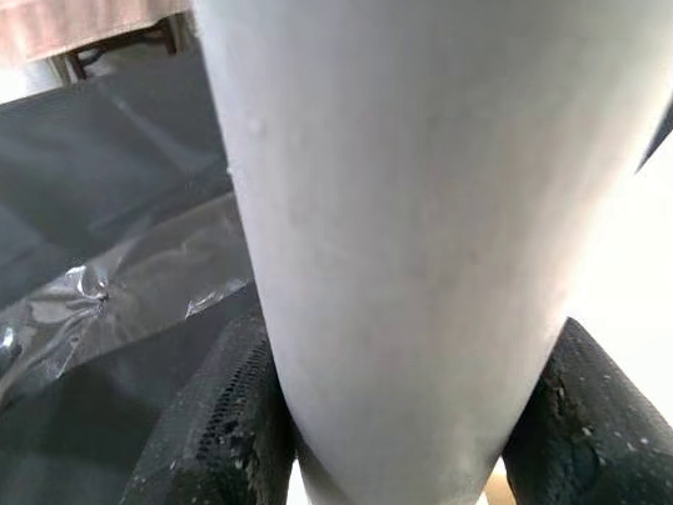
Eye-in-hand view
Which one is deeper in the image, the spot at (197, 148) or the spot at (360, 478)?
the spot at (197, 148)

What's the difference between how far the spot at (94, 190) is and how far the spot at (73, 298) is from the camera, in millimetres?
54 mm

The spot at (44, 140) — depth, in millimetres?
346 mm

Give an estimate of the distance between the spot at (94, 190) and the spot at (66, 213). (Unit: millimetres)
22 mm

